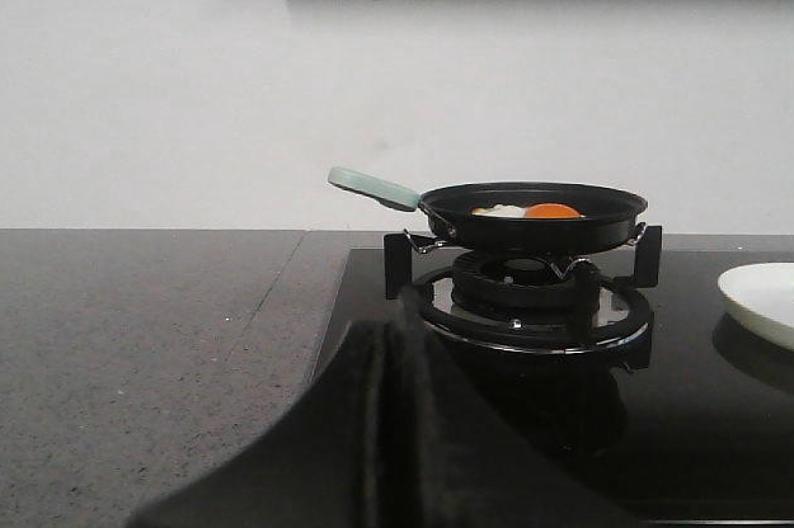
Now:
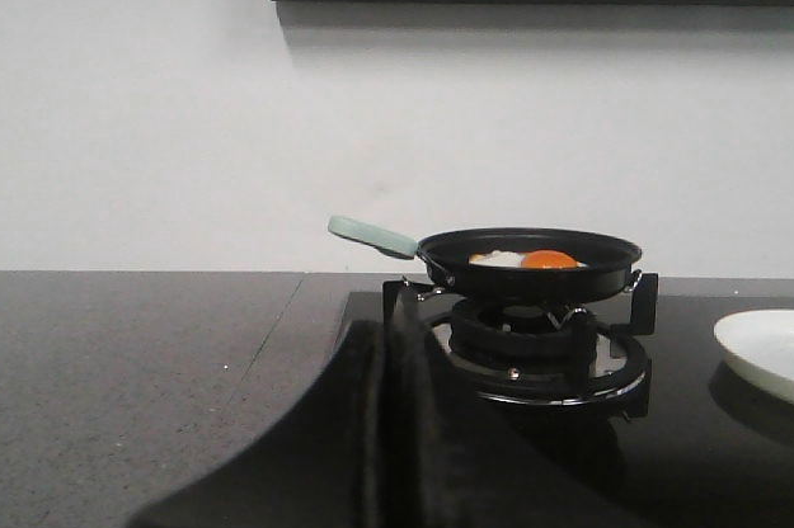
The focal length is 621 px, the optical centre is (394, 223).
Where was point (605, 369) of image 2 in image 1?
[607, 320]
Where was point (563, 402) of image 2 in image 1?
[565, 351]
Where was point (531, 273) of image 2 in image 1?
[534, 223]
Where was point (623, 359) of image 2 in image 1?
[625, 311]
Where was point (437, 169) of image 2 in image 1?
[439, 125]
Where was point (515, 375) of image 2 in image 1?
[517, 325]
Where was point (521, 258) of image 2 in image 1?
[524, 211]
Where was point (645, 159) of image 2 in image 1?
[651, 114]
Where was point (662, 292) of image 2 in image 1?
[666, 247]
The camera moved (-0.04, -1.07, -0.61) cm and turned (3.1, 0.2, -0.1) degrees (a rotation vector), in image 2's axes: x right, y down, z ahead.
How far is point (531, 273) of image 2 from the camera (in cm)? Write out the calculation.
Match in image 1: (534, 223)
Lens distortion: small
Without the rotation = (534, 223) rotated by (-3.1, -0.2, 0.1) degrees = (532, 257)
Shift in y = 257 - 273 = -16 px
Pixels from centre = 257 - 223 = 34 px
Depth = (focal length * move down - pixels from centre * move ahead) / shift = (621 * (-1.07) - 34 * (-0.61)) / (-16) = (-664.47 - (-20.74)) / (-16) = -643.73 / (-16) = 40.2 cm
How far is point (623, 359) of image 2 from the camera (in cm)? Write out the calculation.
Match in image 1: (625, 311)
Lens distortion: small
Without the rotation = (625, 311) rotated by (-3.1, -0.2, 0.1) degrees = (624, 346)
Shift in y = 346 - 359 = -13 px
Pixels from centre = 346 - 223 = 123 px
Depth = (focal length * move down - pixels from centre * move ahead) / shift = (621 * (-1.07) - 123 * (-0.61)) / (-13) = (-664.47 - (-75.03)) / (-13) = -589.44 / (-13) = 45.3 cm
